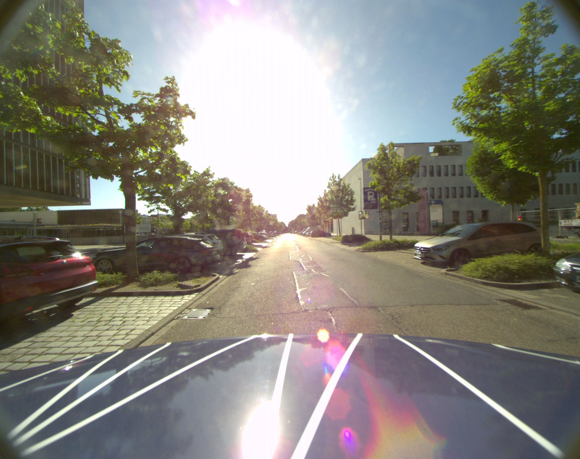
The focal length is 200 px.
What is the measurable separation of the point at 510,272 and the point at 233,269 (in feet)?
30.7

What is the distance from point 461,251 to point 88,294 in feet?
35.7

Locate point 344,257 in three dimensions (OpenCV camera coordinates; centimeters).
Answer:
(304, 146, 1169)

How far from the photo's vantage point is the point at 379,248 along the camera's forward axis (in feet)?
43.7

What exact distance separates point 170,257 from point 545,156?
38.5 feet

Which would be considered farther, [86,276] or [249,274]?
[249,274]

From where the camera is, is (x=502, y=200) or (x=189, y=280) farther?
(x=502, y=200)

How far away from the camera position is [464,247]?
7.37m

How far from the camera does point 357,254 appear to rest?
1314 centimetres

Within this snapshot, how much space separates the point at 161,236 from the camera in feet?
78.8

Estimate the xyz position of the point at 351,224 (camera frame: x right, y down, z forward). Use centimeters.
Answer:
(1474, -184, 4970)

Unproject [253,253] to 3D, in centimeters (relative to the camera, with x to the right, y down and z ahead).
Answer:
(-283, 166, 1538)

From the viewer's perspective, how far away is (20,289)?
3246 millimetres

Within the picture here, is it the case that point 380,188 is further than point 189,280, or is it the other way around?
point 380,188

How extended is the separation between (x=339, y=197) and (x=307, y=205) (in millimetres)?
24993

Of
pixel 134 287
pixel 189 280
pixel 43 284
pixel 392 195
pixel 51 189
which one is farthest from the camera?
pixel 51 189

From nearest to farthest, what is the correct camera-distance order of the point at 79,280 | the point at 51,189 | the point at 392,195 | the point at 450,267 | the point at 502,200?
the point at 79,280, the point at 450,267, the point at 502,200, the point at 392,195, the point at 51,189

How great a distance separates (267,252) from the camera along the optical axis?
16.2m

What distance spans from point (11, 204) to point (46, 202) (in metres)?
3.42

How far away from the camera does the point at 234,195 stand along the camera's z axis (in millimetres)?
14457

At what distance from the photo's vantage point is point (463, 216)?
41566 mm

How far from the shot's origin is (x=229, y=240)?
43.8 ft

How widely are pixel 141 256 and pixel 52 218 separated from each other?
72634 millimetres
